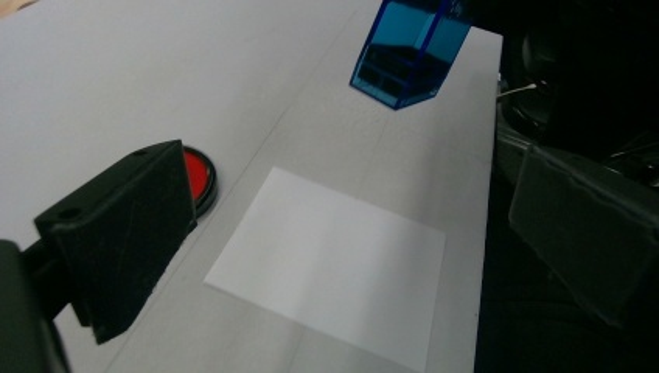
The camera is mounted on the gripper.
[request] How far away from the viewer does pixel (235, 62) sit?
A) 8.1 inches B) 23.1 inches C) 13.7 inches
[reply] C)
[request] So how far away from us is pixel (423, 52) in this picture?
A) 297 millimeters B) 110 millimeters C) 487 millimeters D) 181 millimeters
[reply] B)
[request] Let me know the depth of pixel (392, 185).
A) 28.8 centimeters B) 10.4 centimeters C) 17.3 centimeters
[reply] A)
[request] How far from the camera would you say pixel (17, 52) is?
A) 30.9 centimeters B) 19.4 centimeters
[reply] A)
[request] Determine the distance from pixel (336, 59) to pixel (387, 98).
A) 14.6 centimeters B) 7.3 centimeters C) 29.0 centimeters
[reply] C)
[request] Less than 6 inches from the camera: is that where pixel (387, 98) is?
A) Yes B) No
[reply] A)
